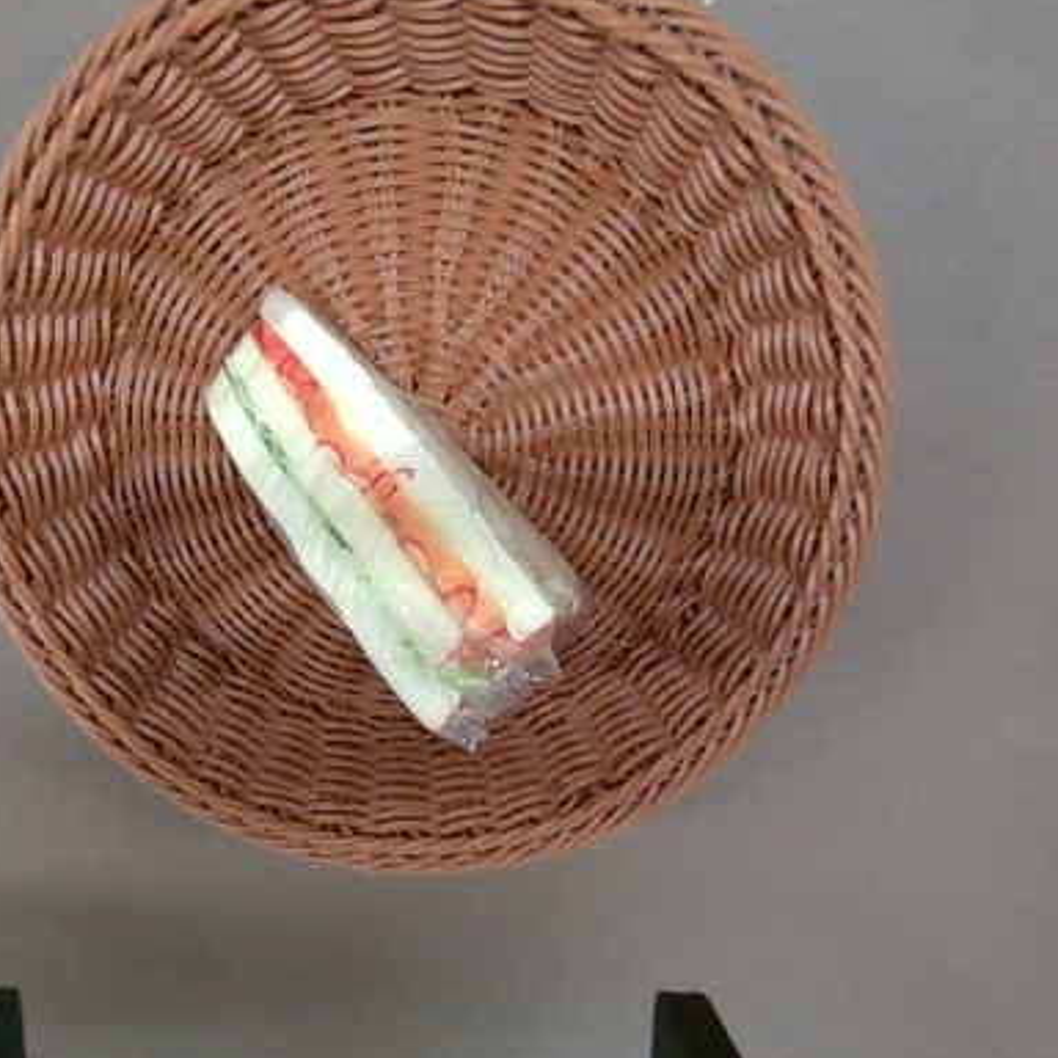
> Which is further off, the basket or the plastic-wrapped sandwich?
basket
> What gripper opening do I need for the plastic-wrapped sandwich (mm)? A rough figure will do.
55
> Distance of the basket seen at [557, 202] relative to the plastic-wrapped sandwich seen at [453, 593] (mm)? A rough figure will do.
146
